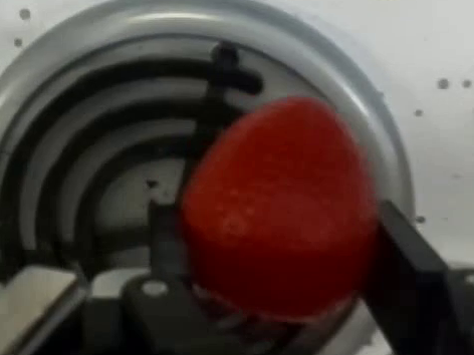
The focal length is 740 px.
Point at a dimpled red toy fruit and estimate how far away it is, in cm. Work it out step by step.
Pixel: (276, 203)
Opposite edges: (255, 111), (303, 321)
Apparent span = sqrt((303 - 255)^2 + (321 - 111)^2) = 215 px
Actual span: about 4.6 cm
Depth = focal length * actual span / apparent span = 740 * 4.6 / 215 = 15.8 cm
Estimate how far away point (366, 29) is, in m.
0.211
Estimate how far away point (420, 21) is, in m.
0.208
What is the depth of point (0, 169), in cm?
22.5
